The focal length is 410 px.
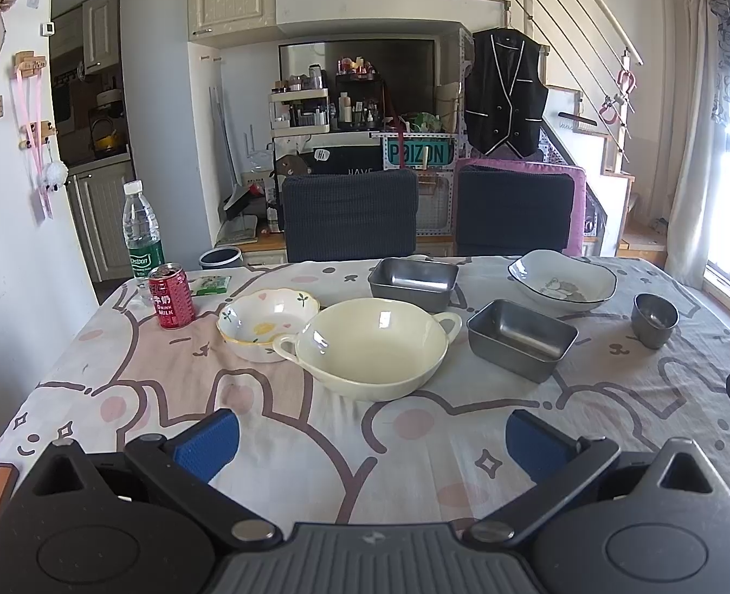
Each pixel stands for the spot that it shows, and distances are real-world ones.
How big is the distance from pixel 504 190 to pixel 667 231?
2.16m

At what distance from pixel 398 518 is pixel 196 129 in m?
2.21

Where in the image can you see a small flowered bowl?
(266, 319)

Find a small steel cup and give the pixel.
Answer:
[656, 319]

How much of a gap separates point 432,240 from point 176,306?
6.275ft

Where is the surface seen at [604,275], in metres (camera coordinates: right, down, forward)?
(0.498, -0.051, 0.737)

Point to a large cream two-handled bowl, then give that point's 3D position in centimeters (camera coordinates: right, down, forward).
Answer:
(371, 346), at (0.9, 6.8, 55.3)

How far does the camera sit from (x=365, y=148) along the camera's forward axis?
2130 mm

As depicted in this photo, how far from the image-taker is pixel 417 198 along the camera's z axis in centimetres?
115.6

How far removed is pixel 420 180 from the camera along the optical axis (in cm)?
215.8

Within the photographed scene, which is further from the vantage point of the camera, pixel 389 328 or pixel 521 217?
pixel 521 217

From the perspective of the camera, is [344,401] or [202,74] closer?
[344,401]

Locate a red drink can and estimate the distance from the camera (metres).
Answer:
(172, 296), 0.594 metres

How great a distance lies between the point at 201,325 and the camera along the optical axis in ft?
2.03

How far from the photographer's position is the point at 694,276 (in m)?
2.25

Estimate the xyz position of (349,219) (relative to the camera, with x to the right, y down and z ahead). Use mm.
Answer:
(-46, -224, 1156)

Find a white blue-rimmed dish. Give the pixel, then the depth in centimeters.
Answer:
[562, 283], 70.0 centimeters

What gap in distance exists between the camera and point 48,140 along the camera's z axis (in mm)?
892

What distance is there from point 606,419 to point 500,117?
1.94 m

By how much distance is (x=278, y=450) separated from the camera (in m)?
0.40

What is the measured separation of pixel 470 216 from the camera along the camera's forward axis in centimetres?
124.5

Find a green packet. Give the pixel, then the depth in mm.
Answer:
(212, 285), 743 mm

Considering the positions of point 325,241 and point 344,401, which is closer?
point 344,401
